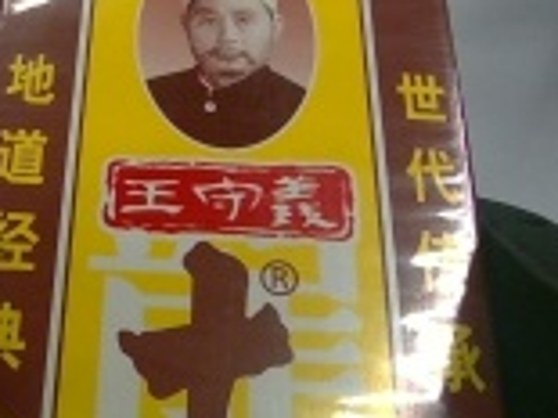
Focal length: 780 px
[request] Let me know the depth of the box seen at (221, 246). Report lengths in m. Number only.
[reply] 0.078
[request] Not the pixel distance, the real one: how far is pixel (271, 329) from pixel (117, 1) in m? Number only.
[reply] 0.040
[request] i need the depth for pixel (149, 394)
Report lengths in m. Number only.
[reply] 0.072
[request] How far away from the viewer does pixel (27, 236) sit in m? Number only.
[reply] 0.075
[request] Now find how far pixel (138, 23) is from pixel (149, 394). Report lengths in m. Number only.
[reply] 0.040
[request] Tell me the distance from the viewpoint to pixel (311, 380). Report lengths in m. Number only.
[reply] 0.076
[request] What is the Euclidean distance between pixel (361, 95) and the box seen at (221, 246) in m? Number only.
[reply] 0.023
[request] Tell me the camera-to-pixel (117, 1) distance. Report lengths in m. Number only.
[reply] 0.086
